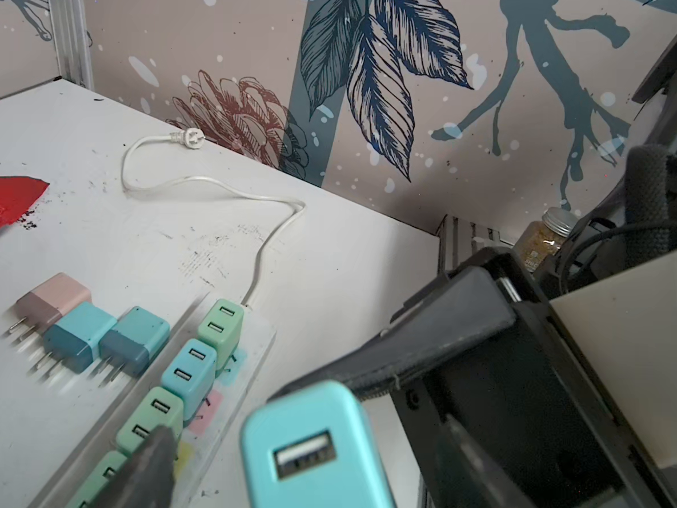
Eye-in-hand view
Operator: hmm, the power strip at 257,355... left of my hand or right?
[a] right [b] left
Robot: b
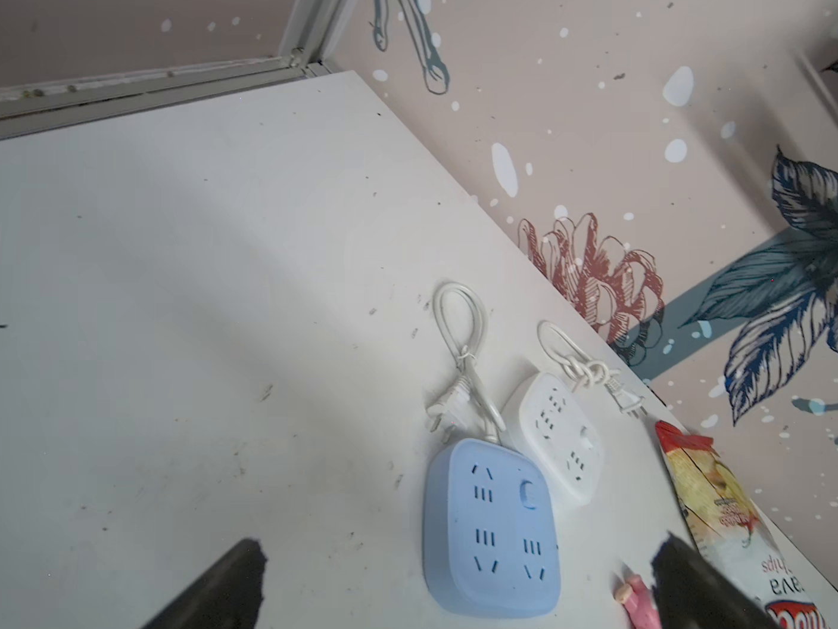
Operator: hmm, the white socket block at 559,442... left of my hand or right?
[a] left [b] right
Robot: b
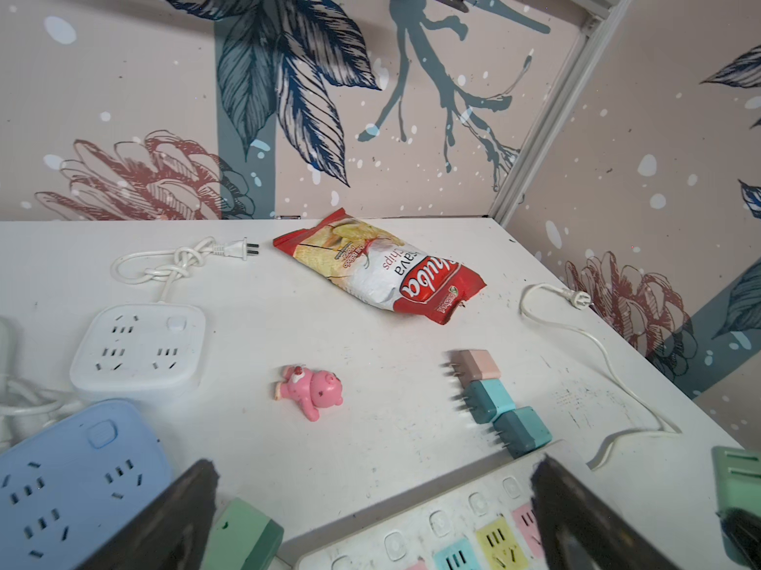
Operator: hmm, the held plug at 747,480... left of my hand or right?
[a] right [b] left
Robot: a
